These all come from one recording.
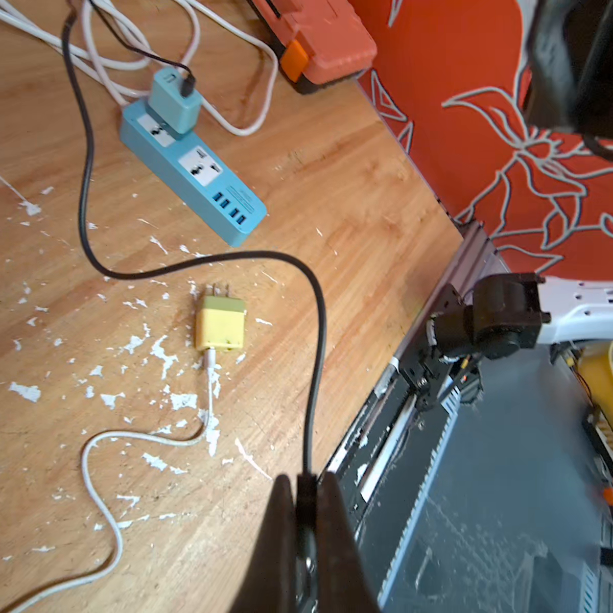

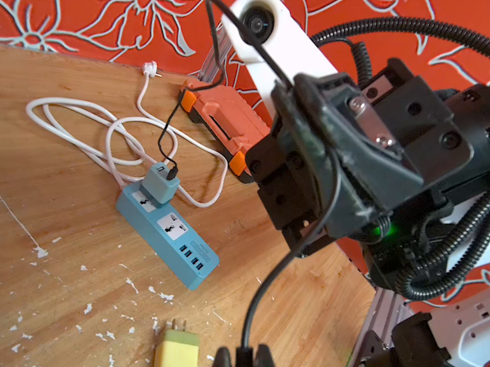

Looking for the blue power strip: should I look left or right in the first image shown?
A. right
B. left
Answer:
B.
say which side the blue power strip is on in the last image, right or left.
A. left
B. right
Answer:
A.
